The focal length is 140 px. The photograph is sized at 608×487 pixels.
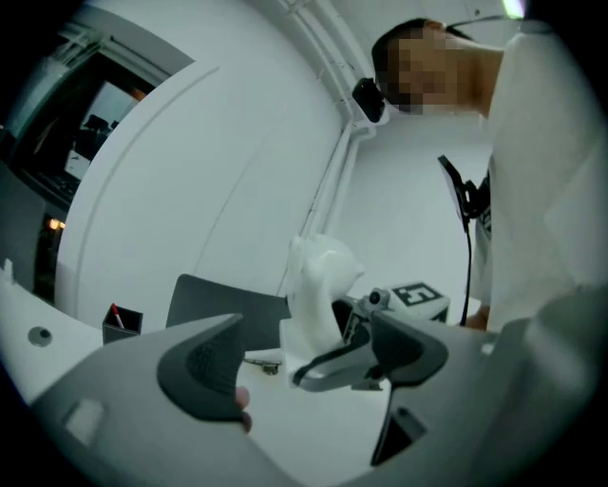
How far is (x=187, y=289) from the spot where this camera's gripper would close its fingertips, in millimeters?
367

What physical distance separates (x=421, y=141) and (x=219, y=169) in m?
1.714

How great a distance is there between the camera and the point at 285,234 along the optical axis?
0.833m

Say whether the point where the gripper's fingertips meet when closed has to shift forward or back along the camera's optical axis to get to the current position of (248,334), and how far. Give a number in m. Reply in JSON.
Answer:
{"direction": "forward", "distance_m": 0.327}

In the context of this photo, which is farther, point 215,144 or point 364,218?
point 364,218

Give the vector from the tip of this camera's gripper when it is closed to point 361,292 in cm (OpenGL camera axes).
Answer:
(35.2, -26.4, -75.6)

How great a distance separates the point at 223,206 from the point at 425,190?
130.8cm

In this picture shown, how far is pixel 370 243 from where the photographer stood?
3.138 feet

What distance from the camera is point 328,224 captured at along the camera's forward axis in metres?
1.065

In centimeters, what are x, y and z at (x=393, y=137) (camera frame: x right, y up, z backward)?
(94.1, 113.7, -118.5)

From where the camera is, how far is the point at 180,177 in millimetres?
397

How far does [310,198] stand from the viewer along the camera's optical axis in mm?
945

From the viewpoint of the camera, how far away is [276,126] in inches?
25.79

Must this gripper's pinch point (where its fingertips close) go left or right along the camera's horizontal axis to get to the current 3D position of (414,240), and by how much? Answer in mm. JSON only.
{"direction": "right", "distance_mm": 706}

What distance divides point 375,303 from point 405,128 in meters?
1.946

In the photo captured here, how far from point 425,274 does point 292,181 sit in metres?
0.981

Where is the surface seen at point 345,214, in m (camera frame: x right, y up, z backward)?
(0.326, 0.239, -1.145)

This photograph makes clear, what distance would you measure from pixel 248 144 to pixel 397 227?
40.59 inches

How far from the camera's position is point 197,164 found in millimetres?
432

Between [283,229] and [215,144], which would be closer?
[215,144]

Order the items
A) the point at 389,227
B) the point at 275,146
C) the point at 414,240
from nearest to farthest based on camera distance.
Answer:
1. the point at 275,146
2. the point at 414,240
3. the point at 389,227

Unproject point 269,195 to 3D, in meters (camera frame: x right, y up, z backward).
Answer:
(-0.189, 0.249, -0.711)

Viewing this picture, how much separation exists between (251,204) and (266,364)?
66.1 cm

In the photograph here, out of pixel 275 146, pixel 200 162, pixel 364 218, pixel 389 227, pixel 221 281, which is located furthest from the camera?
pixel 364 218

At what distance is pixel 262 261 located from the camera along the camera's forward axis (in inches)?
29.12

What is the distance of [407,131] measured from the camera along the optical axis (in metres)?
1.116

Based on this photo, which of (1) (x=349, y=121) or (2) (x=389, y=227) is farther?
(1) (x=349, y=121)
